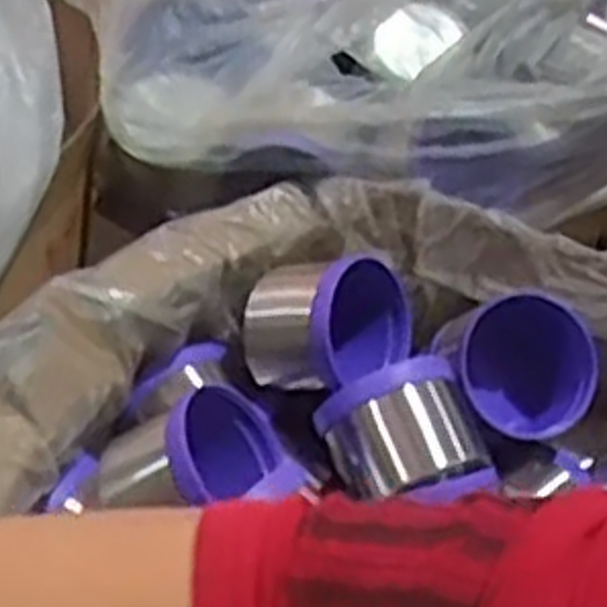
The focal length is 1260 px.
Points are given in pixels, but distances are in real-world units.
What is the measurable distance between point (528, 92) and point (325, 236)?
19.9cm

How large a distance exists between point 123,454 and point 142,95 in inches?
12.92

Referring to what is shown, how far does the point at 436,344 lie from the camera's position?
99.5cm

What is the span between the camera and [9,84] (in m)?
0.986

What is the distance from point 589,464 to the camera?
38.23 inches

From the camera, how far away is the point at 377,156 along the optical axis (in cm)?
96.6

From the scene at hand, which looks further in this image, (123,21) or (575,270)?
(123,21)

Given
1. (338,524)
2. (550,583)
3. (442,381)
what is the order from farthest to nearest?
(442,381), (338,524), (550,583)

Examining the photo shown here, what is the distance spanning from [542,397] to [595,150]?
210 mm

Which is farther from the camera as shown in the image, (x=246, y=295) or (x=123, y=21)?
(x=123, y=21)

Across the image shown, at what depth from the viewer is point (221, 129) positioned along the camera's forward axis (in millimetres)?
996

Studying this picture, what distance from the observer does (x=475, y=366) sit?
96.8cm

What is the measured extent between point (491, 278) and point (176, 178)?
0.262m

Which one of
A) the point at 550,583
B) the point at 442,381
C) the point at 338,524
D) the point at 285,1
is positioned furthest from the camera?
the point at 285,1

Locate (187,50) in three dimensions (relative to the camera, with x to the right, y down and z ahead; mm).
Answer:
(-99, -213, 1052)

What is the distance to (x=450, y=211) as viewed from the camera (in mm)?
947

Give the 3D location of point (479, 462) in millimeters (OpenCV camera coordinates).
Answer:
(119, 107, 859)

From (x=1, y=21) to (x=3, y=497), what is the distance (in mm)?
409

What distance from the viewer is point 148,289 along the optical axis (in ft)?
2.929

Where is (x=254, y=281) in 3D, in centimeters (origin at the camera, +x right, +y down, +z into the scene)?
(-3.6, -1.7, 94.5)

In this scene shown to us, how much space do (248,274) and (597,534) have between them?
64.7 centimetres

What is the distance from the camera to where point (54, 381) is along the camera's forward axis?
0.840 m

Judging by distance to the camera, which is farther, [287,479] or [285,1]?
[285,1]
